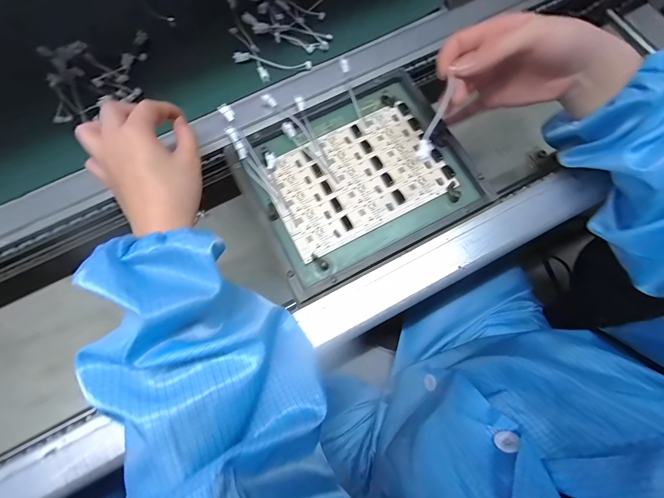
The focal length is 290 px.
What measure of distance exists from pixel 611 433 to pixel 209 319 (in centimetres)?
30.9

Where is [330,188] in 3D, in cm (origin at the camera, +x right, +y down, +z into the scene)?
(-0.2, -6.8, 32.1)

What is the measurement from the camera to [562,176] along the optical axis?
1.020 feet

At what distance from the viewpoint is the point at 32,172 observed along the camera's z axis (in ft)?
1.762

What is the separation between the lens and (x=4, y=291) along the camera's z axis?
0.353 meters

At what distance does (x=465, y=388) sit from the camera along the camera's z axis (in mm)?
315

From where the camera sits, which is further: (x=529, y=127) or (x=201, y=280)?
(x=529, y=127)

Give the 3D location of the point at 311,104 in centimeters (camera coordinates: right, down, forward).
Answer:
(-2.4, -17.1, 33.8)

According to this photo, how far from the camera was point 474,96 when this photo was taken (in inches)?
11.90

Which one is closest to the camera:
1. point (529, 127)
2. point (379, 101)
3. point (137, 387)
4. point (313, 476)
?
point (137, 387)

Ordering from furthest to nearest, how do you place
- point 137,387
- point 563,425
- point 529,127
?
point 529,127 → point 563,425 → point 137,387

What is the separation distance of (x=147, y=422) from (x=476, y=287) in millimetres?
518

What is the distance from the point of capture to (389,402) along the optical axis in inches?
16.26

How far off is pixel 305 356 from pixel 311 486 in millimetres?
124

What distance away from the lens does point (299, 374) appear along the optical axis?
0.263 metres

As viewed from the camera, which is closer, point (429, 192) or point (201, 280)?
point (201, 280)

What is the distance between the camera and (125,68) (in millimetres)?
363

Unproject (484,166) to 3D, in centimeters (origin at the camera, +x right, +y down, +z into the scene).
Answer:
(25.3, -13.8, 47.4)

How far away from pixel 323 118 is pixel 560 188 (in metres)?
0.275

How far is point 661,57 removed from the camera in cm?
22.4

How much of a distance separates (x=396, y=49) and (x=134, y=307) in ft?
1.308

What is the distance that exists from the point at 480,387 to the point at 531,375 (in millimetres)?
54

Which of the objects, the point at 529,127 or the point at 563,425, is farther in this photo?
the point at 529,127
